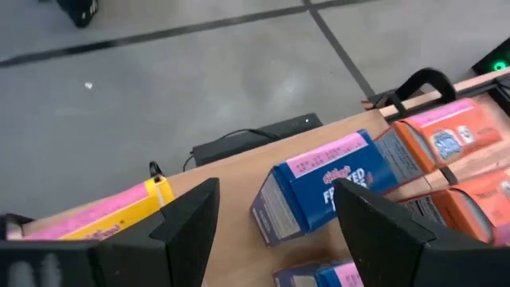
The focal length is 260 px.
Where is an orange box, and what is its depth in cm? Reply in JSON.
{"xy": [427, 139], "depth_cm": 16.9}
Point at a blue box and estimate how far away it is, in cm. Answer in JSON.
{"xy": [292, 206], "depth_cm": 14.7}
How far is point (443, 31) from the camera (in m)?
2.077
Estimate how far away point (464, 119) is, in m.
0.177
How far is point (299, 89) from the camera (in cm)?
162.0
